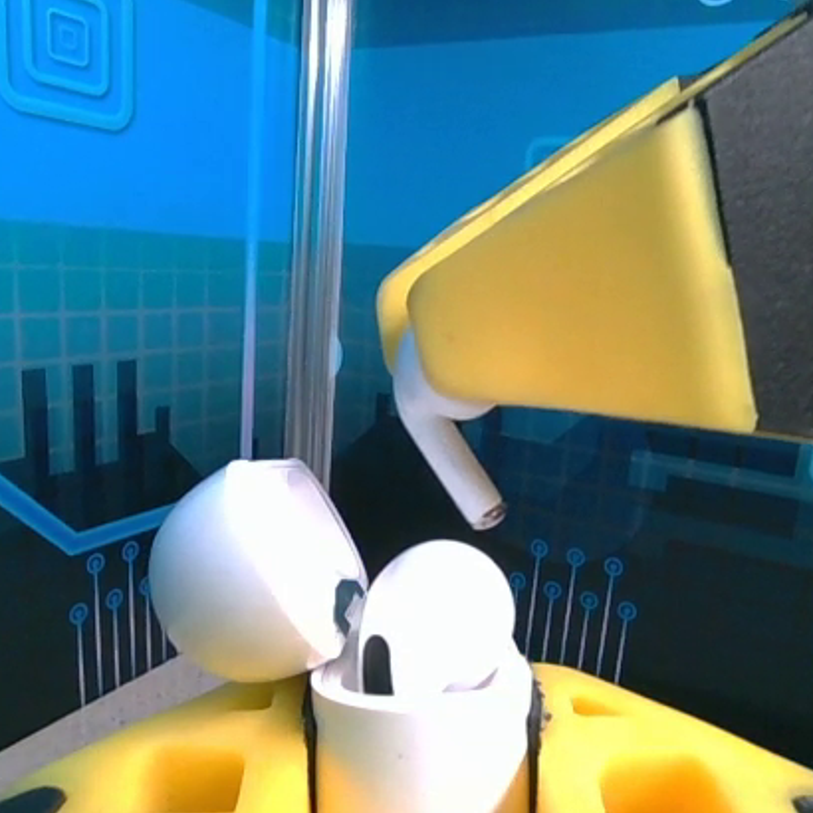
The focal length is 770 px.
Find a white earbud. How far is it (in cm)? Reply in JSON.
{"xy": [439, 615], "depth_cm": 7.3}
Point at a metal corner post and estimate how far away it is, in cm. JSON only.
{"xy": [332, 22], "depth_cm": 75.4}
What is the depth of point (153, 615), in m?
0.718
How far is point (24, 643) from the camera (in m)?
0.603
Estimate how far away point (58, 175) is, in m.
0.568
